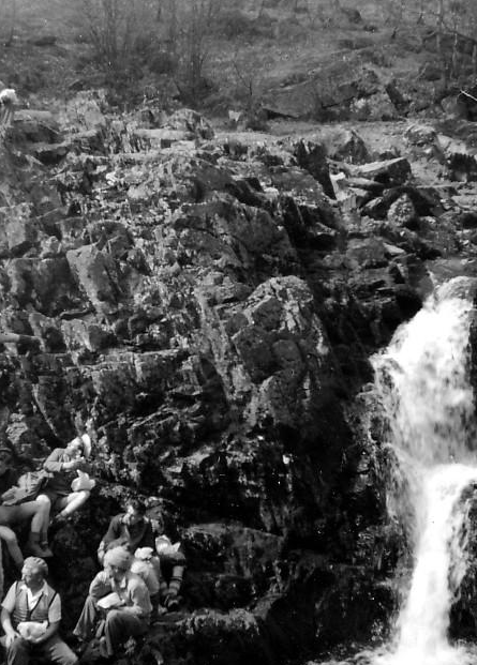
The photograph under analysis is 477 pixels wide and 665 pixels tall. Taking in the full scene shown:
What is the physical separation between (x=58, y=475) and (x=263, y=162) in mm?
9265

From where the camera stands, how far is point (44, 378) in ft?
30.3

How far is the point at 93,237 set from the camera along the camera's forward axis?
10.7 m

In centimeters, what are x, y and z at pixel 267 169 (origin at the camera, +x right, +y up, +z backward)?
(67, 374, -1406)

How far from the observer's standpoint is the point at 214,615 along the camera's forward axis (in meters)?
7.55

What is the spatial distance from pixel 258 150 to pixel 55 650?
12.0 meters

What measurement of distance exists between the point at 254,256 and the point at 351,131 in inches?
378

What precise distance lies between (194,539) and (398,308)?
586cm

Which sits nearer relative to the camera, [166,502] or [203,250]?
[166,502]

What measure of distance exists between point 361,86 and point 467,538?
1832 cm

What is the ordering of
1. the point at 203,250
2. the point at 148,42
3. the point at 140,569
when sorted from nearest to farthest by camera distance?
the point at 140,569
the point at 203,250
the point at 148,42

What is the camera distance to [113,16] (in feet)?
71.8

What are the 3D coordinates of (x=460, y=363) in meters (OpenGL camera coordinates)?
(3.84, -0.54, -10.34)

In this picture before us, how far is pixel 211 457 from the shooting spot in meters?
8.92

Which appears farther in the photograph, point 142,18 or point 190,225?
point 142,18

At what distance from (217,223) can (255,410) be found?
12.3ft

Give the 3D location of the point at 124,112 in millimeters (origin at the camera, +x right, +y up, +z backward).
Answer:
(-3213, 6197, -17368)

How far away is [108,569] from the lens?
6.90m

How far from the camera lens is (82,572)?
7.64 m

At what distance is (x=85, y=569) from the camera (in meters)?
7.66

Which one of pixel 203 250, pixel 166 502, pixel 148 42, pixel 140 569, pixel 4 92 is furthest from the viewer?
pixel 148 42

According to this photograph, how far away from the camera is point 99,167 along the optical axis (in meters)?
12.5

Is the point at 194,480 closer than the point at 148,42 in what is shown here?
Yes
